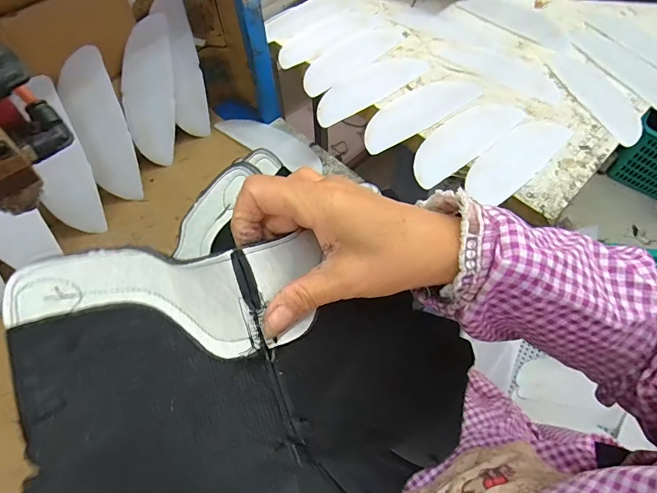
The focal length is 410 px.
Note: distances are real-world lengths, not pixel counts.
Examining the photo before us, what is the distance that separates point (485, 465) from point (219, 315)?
304mm

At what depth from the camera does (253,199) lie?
21.9cm

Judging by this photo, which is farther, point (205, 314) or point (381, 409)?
point (381, 409)

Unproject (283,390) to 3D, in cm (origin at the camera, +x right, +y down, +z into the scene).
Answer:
(-2.6, 8.4, 23.6)

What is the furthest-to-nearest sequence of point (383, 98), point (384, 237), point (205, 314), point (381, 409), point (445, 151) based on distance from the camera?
point (383, 98) → point (445, 151) → point (381, 409) → point (205, 314) → point (384, 237)

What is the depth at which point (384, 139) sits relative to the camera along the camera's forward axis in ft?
1.778

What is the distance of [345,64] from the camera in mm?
625

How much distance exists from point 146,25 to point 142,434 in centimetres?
50.4

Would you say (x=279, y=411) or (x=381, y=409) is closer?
(x=279, y=411)

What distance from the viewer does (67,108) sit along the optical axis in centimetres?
48.3

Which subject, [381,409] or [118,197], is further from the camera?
[118,197]

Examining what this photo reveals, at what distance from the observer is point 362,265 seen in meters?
0.220

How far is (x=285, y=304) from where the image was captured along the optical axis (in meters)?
0.228

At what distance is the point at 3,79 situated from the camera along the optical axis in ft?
0.615

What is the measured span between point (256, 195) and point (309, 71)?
0.466 m

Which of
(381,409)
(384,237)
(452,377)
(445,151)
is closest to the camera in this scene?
(384,237)

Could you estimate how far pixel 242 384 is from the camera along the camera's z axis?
0.235 metres

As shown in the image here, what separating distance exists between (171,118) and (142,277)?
0.408 metres

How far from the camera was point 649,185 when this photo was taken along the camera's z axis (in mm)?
1383

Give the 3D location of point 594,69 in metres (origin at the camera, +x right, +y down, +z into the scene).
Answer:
(0.400, -0.266, 0.612)

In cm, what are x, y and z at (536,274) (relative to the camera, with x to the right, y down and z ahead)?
(11.6, 1.5, 22.6)

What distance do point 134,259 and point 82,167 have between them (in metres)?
0.338

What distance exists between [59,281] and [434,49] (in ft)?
2.016
